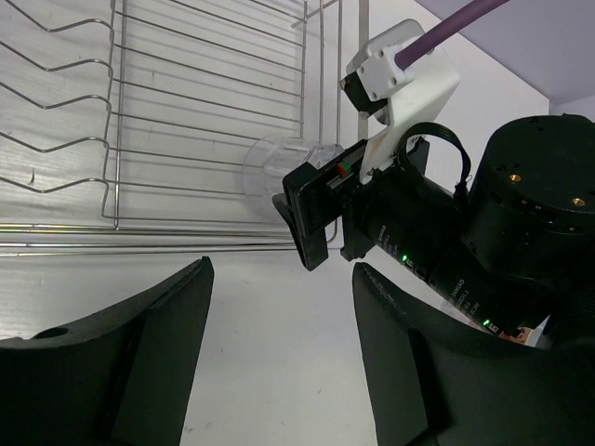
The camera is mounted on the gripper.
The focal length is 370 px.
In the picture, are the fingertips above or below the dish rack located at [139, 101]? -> below
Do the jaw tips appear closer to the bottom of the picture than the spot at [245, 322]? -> no
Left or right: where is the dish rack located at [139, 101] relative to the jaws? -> left
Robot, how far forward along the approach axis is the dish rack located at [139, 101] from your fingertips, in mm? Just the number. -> 233
